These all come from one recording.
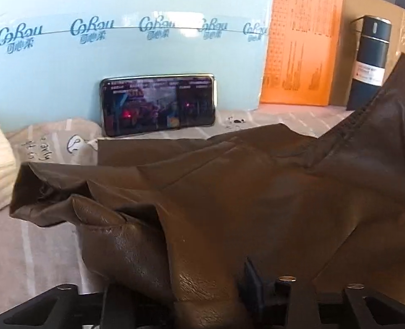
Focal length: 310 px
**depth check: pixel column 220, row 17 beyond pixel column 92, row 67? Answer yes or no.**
yes

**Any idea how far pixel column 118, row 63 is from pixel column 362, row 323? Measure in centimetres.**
37.7 cm

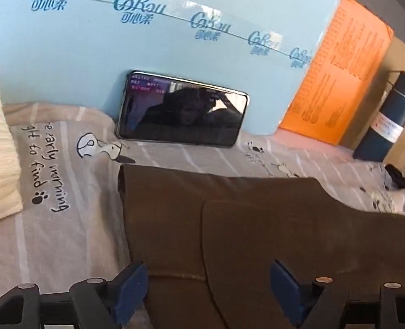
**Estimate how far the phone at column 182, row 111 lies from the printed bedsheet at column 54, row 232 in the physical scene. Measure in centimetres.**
21.2 cm

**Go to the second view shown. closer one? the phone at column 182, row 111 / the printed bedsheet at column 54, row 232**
the printed bedsheet

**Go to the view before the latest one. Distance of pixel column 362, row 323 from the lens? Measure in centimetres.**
6.5 cm

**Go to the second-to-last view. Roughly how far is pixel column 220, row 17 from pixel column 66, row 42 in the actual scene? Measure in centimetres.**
22.4 cm

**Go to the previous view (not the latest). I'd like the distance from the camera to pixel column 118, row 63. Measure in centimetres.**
37.0 cm

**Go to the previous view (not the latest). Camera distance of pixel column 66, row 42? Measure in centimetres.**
32.1 cm

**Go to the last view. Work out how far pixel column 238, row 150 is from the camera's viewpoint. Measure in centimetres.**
41.5 cm

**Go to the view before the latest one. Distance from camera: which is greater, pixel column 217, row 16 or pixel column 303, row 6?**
pixel column 303, row 6

